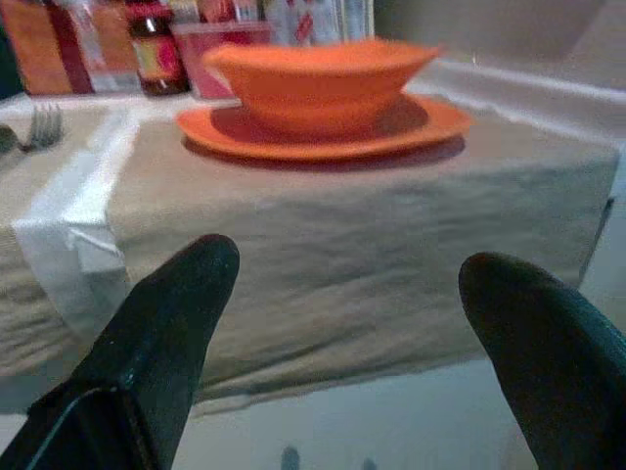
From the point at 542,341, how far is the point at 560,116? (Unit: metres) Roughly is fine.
Approx. 0.31 metres

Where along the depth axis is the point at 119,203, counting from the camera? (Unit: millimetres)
Approx. 217 millimetres

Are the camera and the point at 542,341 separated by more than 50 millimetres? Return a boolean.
True

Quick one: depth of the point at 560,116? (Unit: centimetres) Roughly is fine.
Approx. 32 centimetres

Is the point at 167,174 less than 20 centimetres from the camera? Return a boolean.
False

